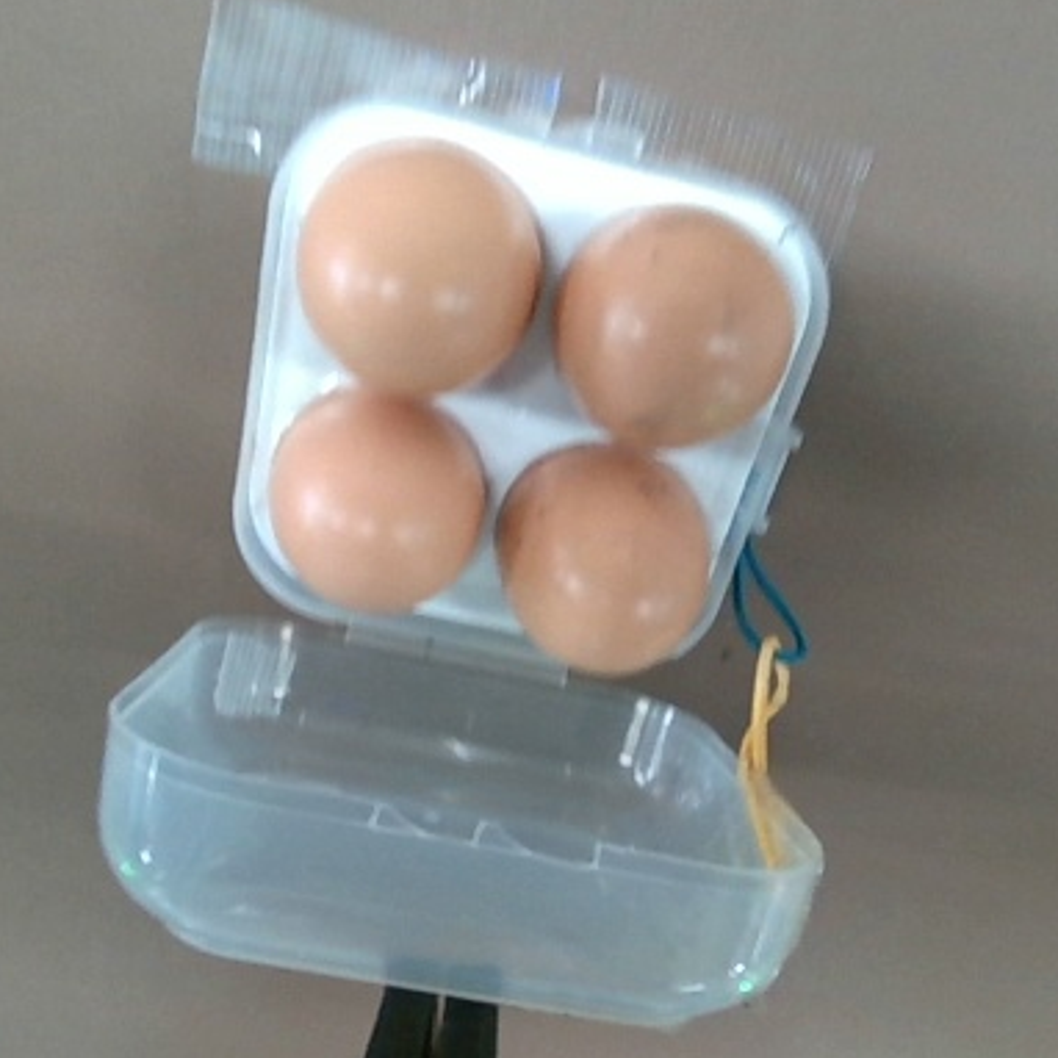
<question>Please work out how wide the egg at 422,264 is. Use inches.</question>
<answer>approximately 1.6 inches</answer>
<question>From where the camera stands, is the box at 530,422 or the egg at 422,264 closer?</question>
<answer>the egg</answer>
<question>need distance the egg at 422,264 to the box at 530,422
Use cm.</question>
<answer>approximately 4.0 centimetres</answer>
